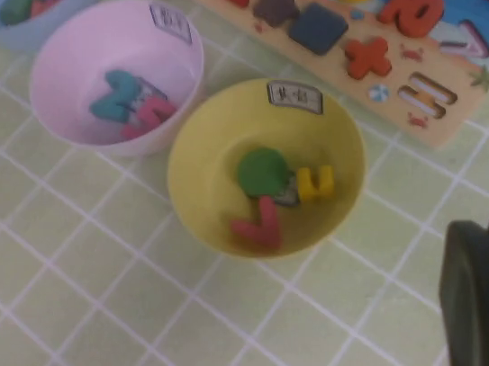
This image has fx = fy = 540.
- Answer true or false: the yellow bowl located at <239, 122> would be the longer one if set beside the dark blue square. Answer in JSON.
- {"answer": "true"}
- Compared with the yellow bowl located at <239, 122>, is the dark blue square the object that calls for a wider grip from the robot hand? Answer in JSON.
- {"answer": "no"}
